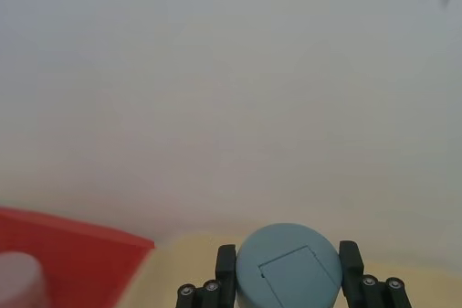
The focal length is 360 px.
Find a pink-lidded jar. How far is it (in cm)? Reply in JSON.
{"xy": [14, 307], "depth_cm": 27.3}
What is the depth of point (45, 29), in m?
0.339
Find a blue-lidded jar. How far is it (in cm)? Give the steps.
Pixel: (288, 266)
Endpoints: (237, 281), (341, 277)
Size in pixels = √((341 − 237)² + (281 − 277)²) = 104 px
Real size ≈ 4.4 cm
Depth = focal length × real size ÷ size in pixels = 360 × 4.4 ÷ 104 = 15.2 cm
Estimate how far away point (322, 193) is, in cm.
37.0
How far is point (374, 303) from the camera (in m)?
0.140
